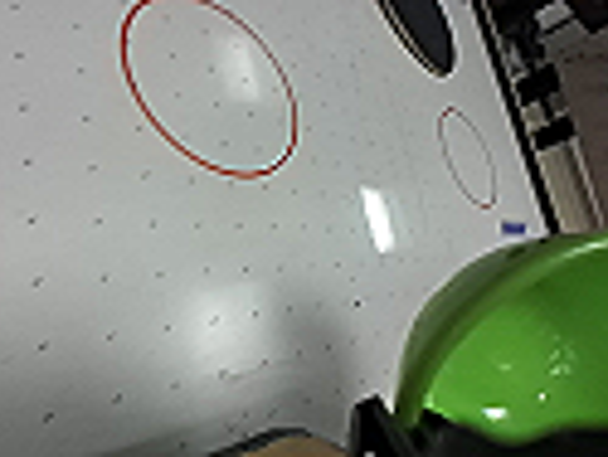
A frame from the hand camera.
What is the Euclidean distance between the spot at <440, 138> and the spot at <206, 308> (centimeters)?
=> 34.3 centimetres
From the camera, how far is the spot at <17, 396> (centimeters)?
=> 16.5 centimetres
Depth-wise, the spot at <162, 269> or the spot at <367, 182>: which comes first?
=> the spot at <162, 269>
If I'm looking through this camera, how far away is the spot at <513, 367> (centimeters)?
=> 15.3 centimetres
